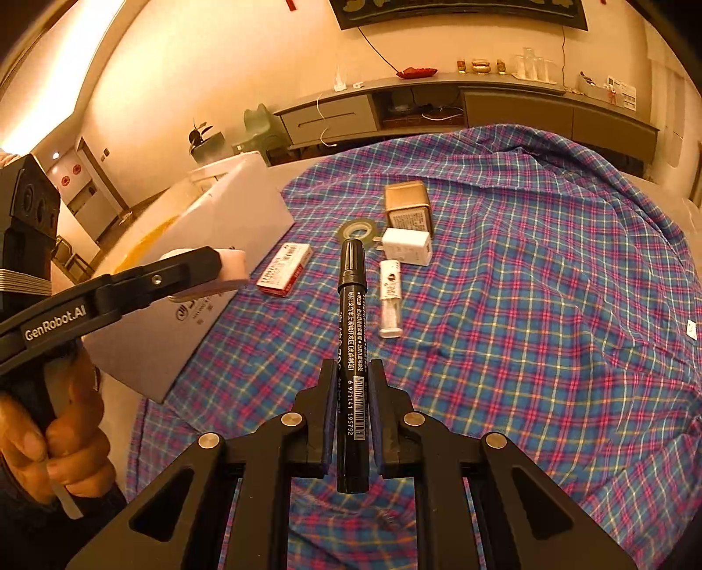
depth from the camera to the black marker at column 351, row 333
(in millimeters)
Around 126 mm.
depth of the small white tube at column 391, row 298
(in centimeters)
Around 23.4 cm.
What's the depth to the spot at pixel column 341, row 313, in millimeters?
Around 133 mm.
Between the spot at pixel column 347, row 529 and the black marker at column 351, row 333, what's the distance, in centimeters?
Around 11.3 cm.
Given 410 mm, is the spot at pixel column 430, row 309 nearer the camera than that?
Yes.
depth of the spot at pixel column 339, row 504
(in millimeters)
Around 144 mm.
